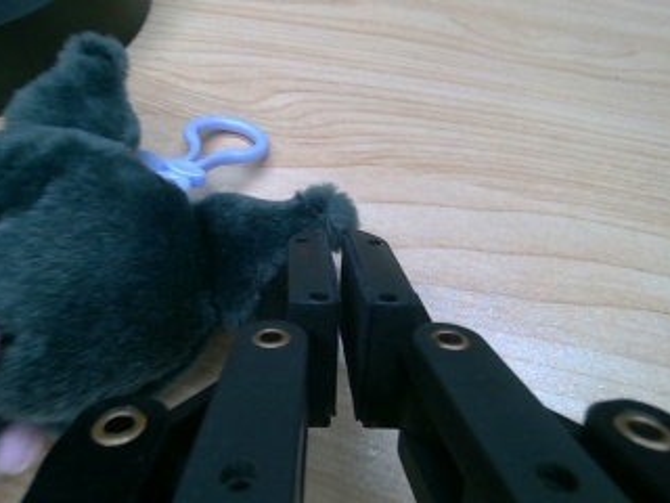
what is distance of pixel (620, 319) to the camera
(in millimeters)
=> The depth is 130 millimeters.
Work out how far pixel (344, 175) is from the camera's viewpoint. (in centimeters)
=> It's about 15.0 centimeters away.
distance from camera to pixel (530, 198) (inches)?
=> About 6.0 inches from the camera.
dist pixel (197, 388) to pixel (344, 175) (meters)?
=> Around 0.083 meters.
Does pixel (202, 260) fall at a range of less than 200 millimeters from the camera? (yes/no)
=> yes
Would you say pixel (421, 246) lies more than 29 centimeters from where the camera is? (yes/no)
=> no
